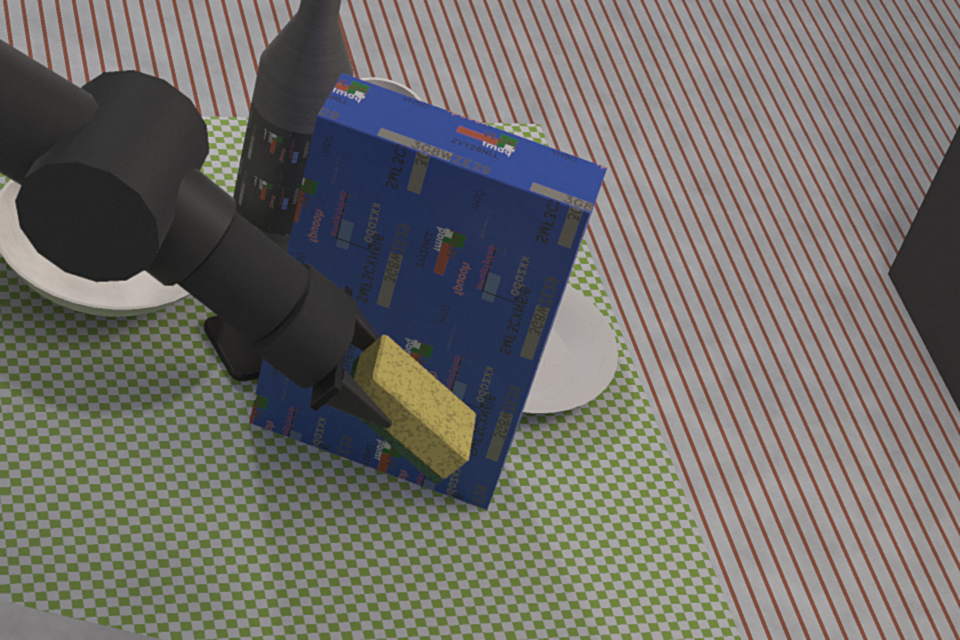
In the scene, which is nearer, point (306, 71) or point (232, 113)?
point (306, 71)

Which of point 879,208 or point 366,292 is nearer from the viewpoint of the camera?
point 366,292

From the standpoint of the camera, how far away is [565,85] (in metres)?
3.310

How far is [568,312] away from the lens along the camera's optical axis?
72.52 inches

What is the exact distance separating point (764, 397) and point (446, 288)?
4.680 feet

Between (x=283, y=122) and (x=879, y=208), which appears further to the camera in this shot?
(x=879, y=208)

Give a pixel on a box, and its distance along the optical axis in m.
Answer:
(434,265), 1.531 m

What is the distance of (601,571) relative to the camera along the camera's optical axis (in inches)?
65.20

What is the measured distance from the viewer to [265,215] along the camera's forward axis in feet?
5.826

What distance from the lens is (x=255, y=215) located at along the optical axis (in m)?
1.780

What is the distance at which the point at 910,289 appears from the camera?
3.087 metres

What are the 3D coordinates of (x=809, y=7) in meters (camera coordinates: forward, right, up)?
(3.624, 0.554, 0.525)

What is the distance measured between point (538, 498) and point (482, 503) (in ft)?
0.168

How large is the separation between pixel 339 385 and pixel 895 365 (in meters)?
1.763

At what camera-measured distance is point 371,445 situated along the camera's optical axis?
166.3 centimetres

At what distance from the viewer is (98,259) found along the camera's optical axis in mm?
1340

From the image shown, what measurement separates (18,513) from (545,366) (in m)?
0.465

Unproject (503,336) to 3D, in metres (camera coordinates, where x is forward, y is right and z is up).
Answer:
(1.556, 0.017, -0.012)
